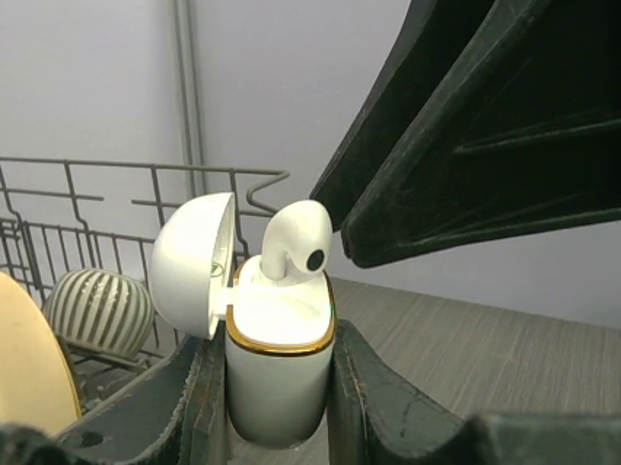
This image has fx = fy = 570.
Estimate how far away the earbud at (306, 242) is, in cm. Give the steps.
Real size ≈ 1.5 cm
Opposite edges: (265, 237), (330, 245)
Size in pixels = √((330 - 265)² + (245 - 237)²) = 65 px
Depth = focal length · real size / size in pixels = 570 · 1.5 / 65 = 13.2 cm
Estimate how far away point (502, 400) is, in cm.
57.0
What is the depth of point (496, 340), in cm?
68.4
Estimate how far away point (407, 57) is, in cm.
17.3
